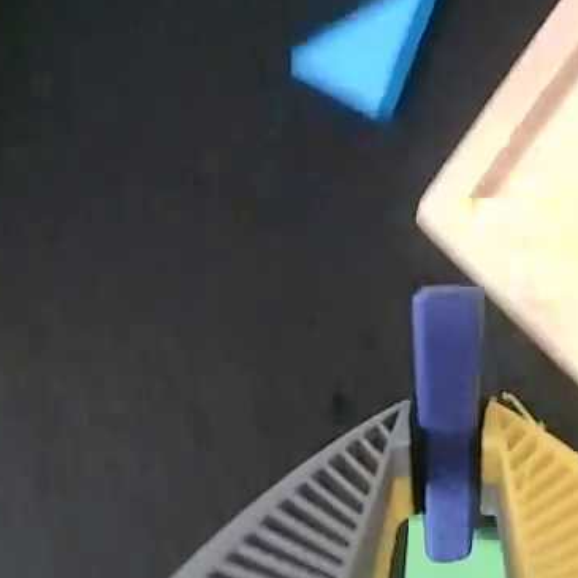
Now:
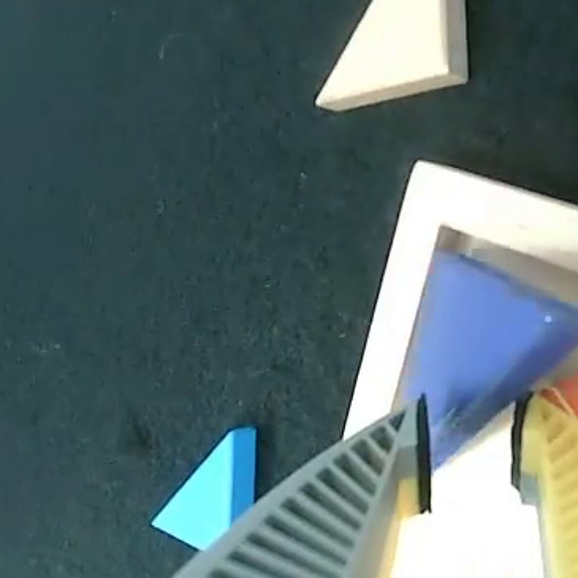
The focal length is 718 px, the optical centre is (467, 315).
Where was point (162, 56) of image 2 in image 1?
out of view
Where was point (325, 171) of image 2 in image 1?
out of view
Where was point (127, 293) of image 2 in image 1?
out of view
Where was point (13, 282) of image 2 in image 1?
out of view
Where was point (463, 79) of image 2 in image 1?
out of view
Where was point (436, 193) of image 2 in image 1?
out of view
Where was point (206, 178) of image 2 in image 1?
out of view
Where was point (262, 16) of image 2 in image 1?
out of view
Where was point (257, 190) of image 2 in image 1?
out of view
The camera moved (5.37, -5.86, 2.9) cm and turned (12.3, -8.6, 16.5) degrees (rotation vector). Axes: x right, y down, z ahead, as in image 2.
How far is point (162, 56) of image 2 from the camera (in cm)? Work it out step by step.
Match in image 1: out of view, so can't triangulate
Estimated depth ≈ 20.2 cm
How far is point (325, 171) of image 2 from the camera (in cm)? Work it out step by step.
Match in image 1: out of view, so can't triangulate
Estimated depth ≈ 16.7 cm
